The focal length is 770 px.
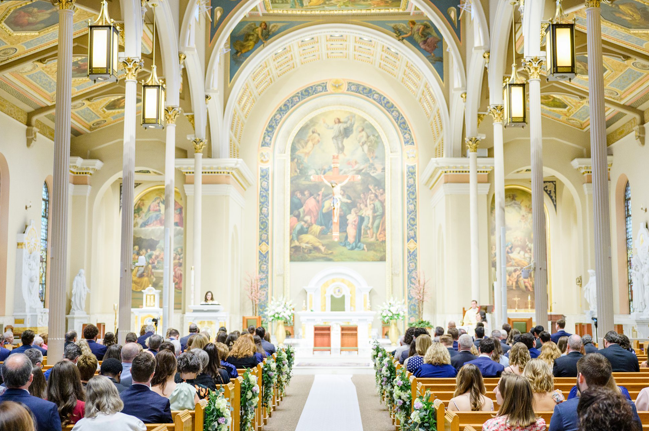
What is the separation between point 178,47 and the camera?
62.0ft

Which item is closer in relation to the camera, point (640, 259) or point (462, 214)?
point (640, 259)

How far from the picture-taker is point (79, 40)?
719 inches

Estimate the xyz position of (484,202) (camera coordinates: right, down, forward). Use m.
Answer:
(5.14, -0.42, 24.86)

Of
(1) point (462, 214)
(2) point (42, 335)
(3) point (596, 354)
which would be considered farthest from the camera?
(1) point (462, 214)

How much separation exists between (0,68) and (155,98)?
582 centimetres

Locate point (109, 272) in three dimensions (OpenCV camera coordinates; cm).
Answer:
(-770, 205, 2790)

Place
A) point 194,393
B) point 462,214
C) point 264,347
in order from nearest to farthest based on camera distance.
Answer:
point 194,393 → point 264,347 → point 462,214

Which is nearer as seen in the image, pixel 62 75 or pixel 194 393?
pixel 194 393

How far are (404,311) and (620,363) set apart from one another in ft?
58.0

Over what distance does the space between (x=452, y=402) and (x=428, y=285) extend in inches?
860

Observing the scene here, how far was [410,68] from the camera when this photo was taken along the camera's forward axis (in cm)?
2686

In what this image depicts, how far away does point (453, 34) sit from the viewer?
21.9 metres

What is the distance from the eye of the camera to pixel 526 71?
1857 cm

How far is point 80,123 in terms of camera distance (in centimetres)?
2514

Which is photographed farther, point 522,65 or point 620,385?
point 522,65

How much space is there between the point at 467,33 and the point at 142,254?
44.3 feet

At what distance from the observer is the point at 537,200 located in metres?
13.6

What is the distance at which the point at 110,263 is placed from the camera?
91.6 feet

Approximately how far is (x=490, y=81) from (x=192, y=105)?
8.69 meters

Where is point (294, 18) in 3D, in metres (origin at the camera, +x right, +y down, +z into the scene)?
(-0.99, -6.50, 25.47)

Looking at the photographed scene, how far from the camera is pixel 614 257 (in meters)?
24.3

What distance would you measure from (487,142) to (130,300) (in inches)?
566
